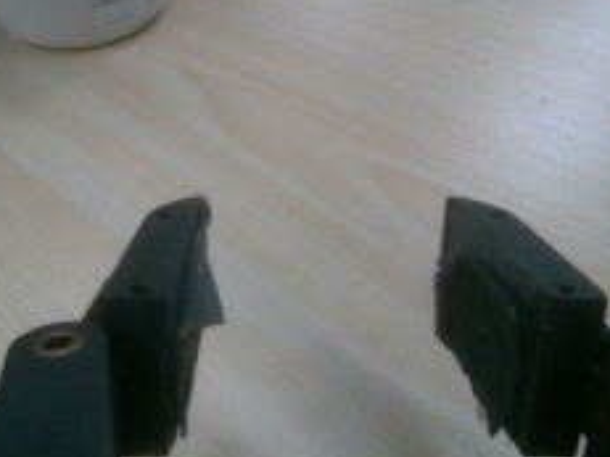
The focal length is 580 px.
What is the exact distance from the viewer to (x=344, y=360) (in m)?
0.136

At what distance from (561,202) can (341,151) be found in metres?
0.066

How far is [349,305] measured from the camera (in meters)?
0.146

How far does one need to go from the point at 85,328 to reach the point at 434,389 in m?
0.088

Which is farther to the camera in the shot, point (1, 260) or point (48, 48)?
point (48, 48)

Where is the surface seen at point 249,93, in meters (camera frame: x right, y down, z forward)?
(-0.020, -0.048, 0.202)

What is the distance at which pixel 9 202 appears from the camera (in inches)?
6.49

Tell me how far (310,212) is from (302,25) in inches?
4.15

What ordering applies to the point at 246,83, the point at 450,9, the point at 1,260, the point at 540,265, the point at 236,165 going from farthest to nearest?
1. the point at 450,9
2. the point at 246,83
3. the point at 236,165
4. the point at 1,260
5. the point at 540,265

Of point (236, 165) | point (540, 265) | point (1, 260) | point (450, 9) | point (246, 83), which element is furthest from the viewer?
point (450, 9)

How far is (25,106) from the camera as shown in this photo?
19.5 centimetres

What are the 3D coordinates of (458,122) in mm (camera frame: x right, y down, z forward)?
(51, -36, 194)

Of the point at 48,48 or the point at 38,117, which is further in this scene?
the point at 48,48

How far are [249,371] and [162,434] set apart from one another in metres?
0.062

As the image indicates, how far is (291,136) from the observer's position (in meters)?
0.188

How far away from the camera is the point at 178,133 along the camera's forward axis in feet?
0.615

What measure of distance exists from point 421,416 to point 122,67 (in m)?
0.162

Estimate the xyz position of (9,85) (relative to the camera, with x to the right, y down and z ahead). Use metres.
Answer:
(-0.109, -0.053, 0.203)

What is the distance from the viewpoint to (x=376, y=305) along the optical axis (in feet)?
0.479

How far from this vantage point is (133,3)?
0.709ft

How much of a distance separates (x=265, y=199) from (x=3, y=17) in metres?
0.137

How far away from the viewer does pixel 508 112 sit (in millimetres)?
198

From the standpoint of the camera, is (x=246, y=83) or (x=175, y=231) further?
(x=246, y=83)
